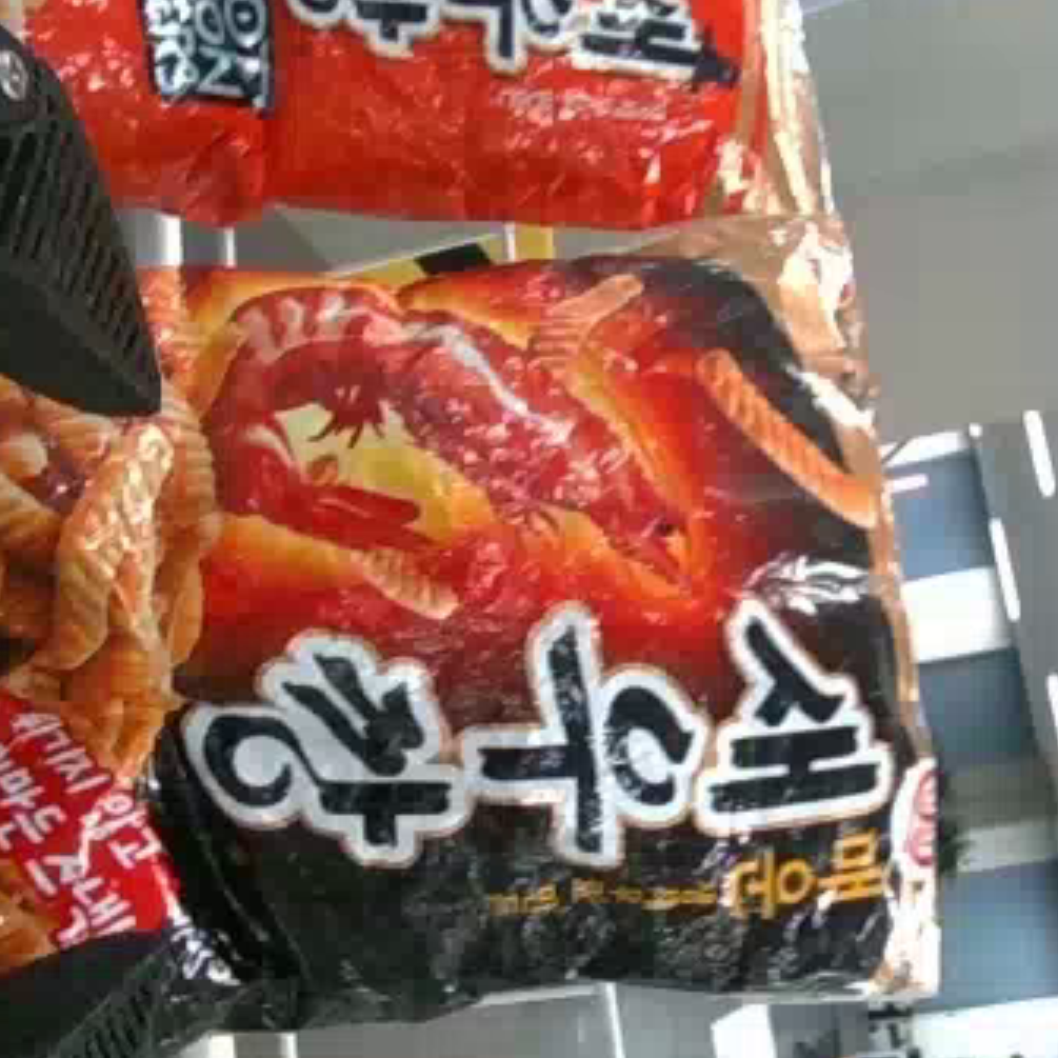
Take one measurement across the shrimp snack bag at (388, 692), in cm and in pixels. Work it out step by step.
Real size ≈ 14.1 cm
Endpoints: (369, 280), (403, 1015)
Size in pixels = √((403 − 369)² + (1015 − 280)²) = 736 px
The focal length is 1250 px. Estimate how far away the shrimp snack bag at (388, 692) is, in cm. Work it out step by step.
Depth = focal length × real size / size in pixels = 1250 × 14.1 / 736 = 23.9 cm
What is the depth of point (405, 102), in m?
0.27
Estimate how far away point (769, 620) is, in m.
0.24
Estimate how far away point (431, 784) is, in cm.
22.3
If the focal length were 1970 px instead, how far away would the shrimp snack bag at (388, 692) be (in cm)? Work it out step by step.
Depth = focal length × real size / size in pixels = 1970 × 14.1 / 736 = 37.7 cm
